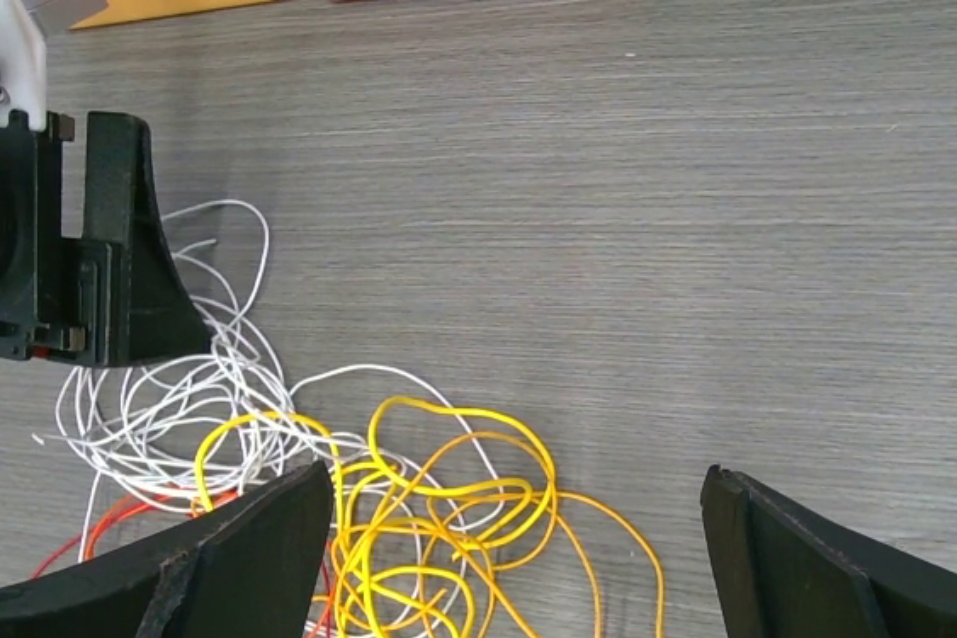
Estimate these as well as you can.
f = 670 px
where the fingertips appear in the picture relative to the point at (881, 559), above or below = above
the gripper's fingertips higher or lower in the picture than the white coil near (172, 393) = lower
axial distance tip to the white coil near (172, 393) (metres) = 0.144
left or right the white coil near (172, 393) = left
